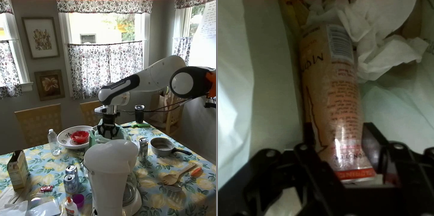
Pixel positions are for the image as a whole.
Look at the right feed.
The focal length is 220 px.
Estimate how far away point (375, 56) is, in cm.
18.2
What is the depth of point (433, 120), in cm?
18.7
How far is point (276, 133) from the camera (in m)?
0.127
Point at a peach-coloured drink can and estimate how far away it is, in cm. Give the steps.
Pixel: (333, 99)
Endpoints: (304, 109), (360, 98)
Span in pixels = sqrt((360 - 304)^2 + (109 - 98)^2) = 57 px
Actual span ≈ 4.1 cm
Depth = focal length * actual span / span in pixels = 220 * 4.1 / 57 = 15.8 cm
